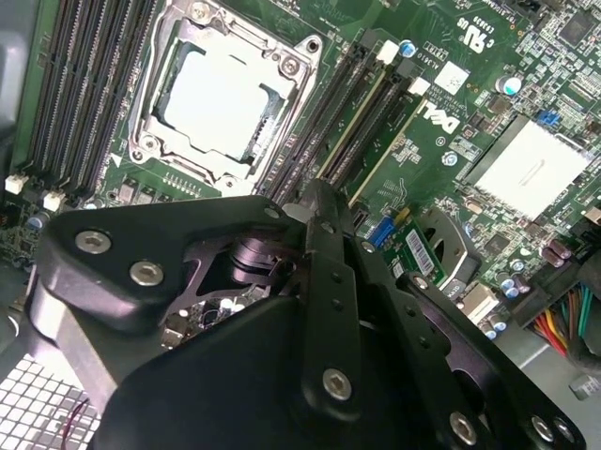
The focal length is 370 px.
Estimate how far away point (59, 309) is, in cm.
6.9
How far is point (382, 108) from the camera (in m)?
0.184
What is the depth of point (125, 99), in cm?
18.9
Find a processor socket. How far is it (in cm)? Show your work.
Location: (226, 89)
Opposite edges: (194, 177), (246, 21)
Size in the image = √((246 − 194)² + (177 − 21)²) = 164 px
Actual size ≈ 8.3 cm
Distance from the camera = focal length × actual size / size in the image = 370 × 8.3 / 164 = 18.7 cm
